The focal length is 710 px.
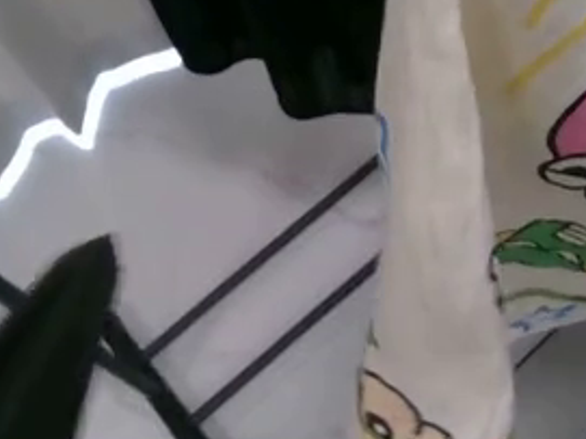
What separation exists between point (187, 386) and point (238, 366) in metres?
0.088

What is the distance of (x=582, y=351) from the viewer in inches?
30.16

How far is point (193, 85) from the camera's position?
1.385 meters

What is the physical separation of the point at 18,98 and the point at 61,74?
92mm

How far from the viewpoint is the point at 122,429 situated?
108.3 centimetres

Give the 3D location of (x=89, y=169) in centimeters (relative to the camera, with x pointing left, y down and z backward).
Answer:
(37.9, -9.0, -133.1)

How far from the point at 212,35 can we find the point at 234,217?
46.1cm

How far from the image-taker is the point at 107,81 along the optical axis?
1.411 metres

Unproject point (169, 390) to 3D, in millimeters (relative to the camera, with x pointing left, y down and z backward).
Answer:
(193, 267, -1087)

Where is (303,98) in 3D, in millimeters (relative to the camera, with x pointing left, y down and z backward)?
(-12, -144, -862)

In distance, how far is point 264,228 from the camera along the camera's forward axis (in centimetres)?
122.1

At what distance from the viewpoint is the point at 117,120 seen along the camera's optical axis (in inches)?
54.22

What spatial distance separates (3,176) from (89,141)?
17.4 cm

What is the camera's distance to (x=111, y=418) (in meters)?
1.097

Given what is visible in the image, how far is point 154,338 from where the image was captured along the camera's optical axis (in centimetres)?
115.7

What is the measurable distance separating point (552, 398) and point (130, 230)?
784 mm

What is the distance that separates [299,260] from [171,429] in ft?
1.119

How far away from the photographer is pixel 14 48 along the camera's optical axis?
1266mm
